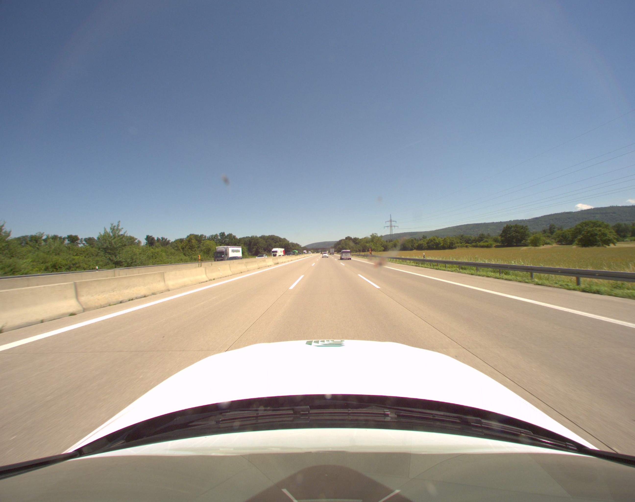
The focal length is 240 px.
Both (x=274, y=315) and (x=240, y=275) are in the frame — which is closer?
(x=274, y=315)

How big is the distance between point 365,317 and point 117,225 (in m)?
45.0

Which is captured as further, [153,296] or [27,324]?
[153,296]

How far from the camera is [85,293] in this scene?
677 cm

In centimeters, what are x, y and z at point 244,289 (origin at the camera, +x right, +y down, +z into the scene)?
(-323, 165, 991)

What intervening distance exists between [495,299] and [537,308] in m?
1.17

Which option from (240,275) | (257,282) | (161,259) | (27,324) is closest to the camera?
(27,324)

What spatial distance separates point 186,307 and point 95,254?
40.3m

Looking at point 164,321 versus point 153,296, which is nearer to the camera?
point 164,321

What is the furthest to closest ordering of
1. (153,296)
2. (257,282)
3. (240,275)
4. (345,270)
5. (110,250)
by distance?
(110,250) > (345,270) > (240,275) > (257,282) > (153,296)

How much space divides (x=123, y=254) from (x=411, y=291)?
4406 centimetres

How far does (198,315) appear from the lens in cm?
594

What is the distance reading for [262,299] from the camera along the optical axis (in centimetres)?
772

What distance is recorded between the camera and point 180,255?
5566 centimetres

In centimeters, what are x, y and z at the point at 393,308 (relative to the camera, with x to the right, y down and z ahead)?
(188, 152, 621)

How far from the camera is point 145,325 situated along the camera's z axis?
16.9 feet

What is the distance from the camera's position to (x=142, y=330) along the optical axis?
4.77 m

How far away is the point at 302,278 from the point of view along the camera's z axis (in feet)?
45.4

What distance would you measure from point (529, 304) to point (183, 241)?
68.6 m

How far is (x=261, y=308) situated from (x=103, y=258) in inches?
1590

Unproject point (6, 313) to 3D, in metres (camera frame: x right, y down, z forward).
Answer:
(-6.70, 1.34, 5.05)

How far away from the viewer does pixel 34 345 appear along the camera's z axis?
13.3ft

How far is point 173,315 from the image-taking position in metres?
5.93
